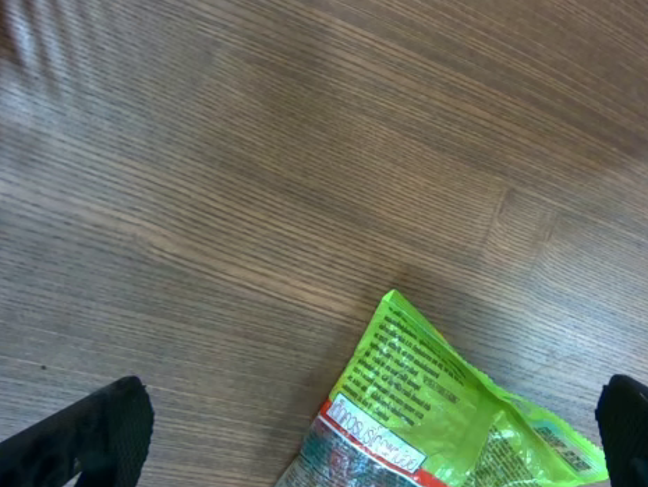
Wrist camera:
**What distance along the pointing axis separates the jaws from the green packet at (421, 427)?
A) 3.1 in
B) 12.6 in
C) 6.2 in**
A)

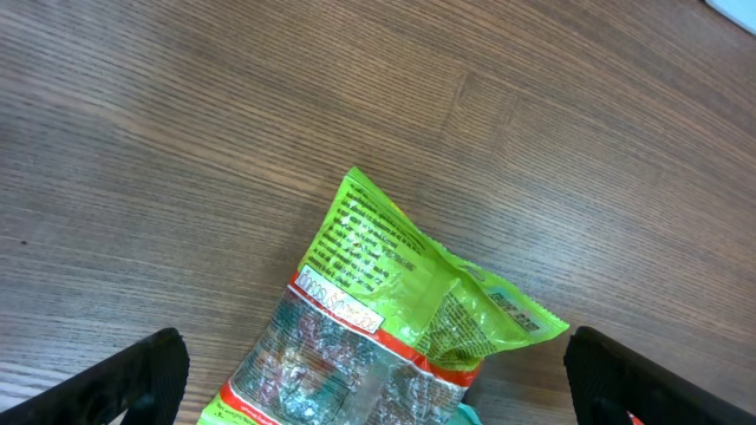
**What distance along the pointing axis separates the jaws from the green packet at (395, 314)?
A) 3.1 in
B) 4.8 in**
A)

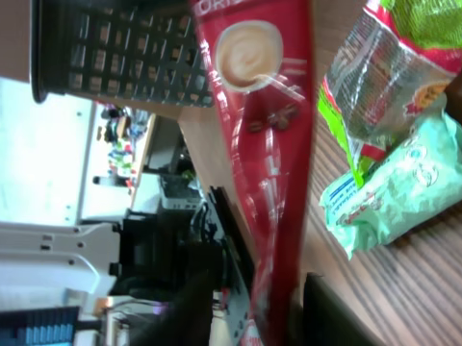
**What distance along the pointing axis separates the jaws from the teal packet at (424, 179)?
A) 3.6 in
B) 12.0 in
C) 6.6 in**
A)

